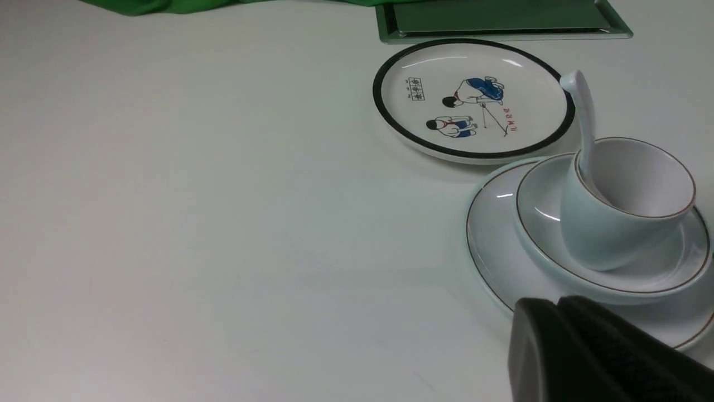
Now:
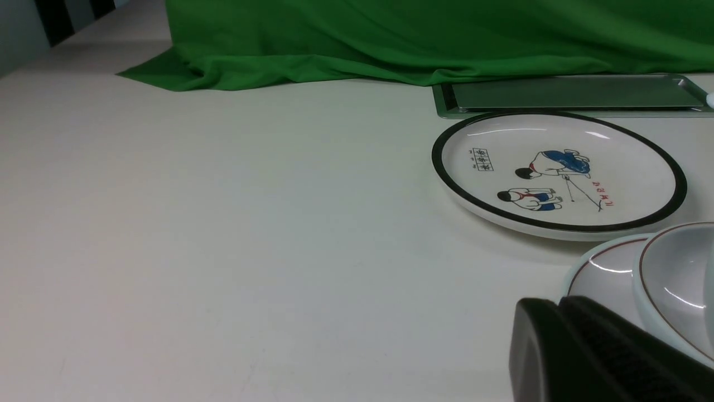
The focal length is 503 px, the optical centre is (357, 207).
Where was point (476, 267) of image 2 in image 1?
[405, 188]
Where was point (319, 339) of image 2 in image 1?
[286, 253]
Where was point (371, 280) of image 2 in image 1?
[323, 203]
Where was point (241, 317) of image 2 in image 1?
[224, 238]
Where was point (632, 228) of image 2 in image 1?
[526, 153]
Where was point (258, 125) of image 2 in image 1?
[215, 54]
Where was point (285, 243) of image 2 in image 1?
[252, 174]
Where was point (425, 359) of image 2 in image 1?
[364, 263]
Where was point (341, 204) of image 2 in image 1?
[297, 135]
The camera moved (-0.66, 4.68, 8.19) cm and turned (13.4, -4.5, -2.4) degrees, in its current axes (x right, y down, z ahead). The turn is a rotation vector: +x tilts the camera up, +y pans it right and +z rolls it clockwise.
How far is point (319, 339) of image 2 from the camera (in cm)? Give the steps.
Same point in image 1: (286, 253)
Lens distortion: small
Corrected for the turn = (286, 253) rotated by (-13.4, 4.5, 2.4) degrees = (319, 373)
Parallax in y = 373 − 339 = 34 px
Pixels from centre = 373 − 207 = 166 px
Depth = (focal length × move down − pixels from centre × move ahead) / parallax = (503 × 4.68 − 166 × 8.19) / 34 = (2354.04 − 1359.54) / 34 = 994.5 / 34 = 29.2 cm
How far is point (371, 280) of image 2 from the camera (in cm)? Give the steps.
Same point in image 1: (323, 203)
Lens distortion: small
Corrected for the turn = (323, 203) rotated by (-13.4, 4.5, 2.4) degrees = (360, 322)
Parallax in y = 322 − 280 = 42 px
Pixels from centre = 322 − 207 = 115 px
Depth = (focal length × move down − pixels from centre × move ahead) / parallax = (503 × 4.68 − 115 × 8.19) / 42 = (2354.04 − 941.85) / 42 = 1412.19 / 42 = 33.6 cm
